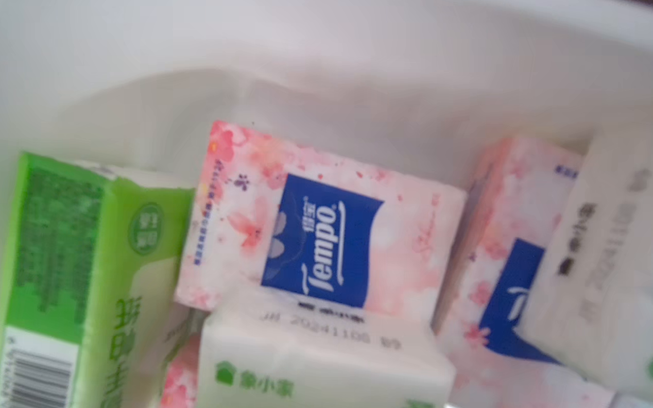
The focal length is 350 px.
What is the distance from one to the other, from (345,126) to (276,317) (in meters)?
0.067

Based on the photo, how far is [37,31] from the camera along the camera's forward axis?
70mm

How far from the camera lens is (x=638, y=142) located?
0.077 m

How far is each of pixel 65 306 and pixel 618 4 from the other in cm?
11.9

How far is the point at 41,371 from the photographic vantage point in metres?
0.074

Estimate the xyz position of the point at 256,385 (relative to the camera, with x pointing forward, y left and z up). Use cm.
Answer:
(6.8, 1.5, -3.5)

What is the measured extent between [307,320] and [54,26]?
7.9 cm

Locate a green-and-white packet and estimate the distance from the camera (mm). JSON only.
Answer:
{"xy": [309, 393], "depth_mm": 68}

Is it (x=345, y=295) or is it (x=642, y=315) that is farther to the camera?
(x=345, y=295)

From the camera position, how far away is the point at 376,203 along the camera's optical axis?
0.096 metres

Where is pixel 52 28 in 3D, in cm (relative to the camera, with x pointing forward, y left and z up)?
(7.2, 5.6, 3.3)

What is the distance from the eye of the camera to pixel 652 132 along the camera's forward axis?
0.075 meters

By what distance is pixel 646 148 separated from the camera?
75mm

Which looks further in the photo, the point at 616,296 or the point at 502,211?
the point at 502,211

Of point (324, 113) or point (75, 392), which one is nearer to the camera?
point (75, 392)

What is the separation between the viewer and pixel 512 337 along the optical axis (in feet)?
0.313

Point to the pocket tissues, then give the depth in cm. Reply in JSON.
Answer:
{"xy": [325, 239], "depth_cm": 9.5}

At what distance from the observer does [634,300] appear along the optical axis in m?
0.067

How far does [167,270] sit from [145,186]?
2.4cm
